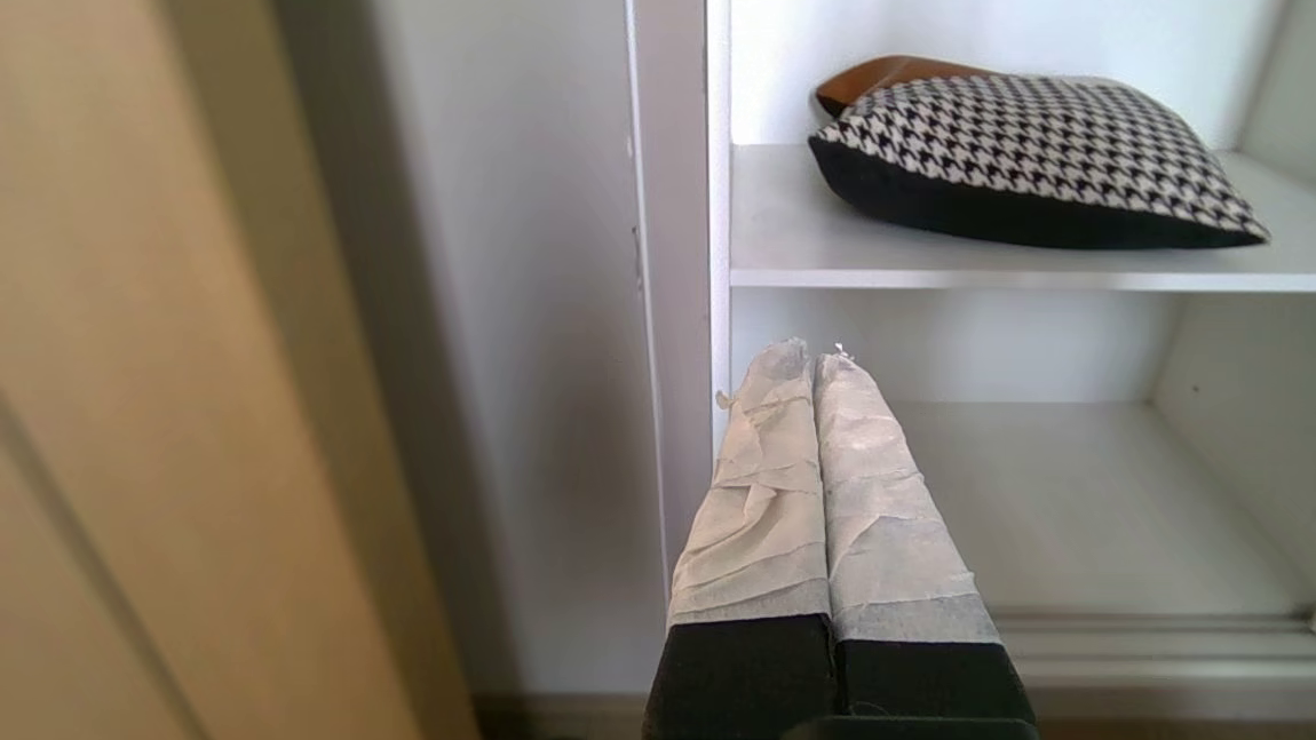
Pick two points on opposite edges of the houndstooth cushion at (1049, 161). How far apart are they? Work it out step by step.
Actual size ≈ 38.6 cm
Edges: (813, 150), (1221, 169)
Size in the image = √((1221 - 813)² + (169 - 150)²) = 408 px
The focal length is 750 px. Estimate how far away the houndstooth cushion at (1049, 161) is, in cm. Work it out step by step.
Distance = focal length · actual size / size in the image = 750 · 38.6 / 408 = 71.0 cm
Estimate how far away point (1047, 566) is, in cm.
98.1
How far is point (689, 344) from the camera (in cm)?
60.7
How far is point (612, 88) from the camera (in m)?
0.495
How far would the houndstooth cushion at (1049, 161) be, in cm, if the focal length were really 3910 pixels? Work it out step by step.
Distance = focal length · actual size / size in the image = 3910 · 38.6 / 408 = 369.9 cm
